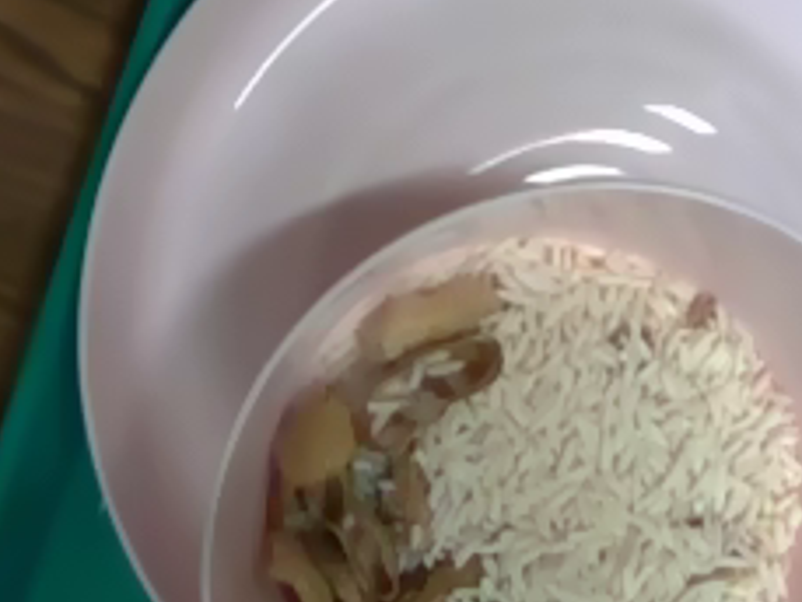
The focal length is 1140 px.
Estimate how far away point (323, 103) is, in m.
0.205
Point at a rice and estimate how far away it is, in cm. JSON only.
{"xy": [614, 470], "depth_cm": 20.1}
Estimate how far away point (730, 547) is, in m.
0.203
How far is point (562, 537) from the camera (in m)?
0.199
